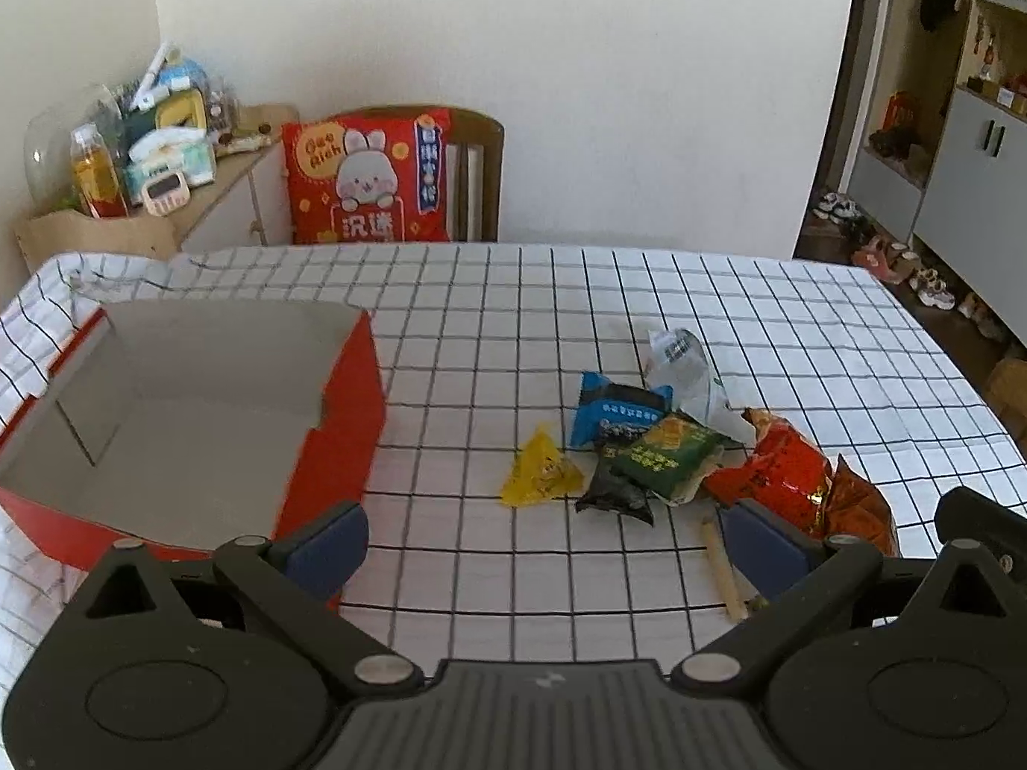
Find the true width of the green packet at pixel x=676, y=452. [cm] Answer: ~5.3cm
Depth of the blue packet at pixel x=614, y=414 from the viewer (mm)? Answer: ~417mm
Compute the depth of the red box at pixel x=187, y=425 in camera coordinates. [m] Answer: ~0.417m
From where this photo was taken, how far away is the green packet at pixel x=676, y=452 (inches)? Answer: ~14.8in
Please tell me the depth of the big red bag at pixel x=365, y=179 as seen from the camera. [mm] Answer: ~1024mm
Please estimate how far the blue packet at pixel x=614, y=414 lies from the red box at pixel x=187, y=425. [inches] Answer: ~14.4in
